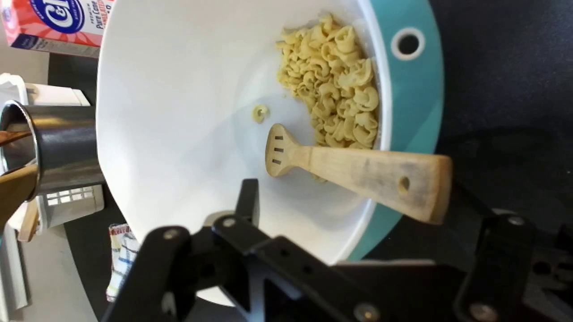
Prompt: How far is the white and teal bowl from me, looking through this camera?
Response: Roughly 14.4 inches from the viewpoint.

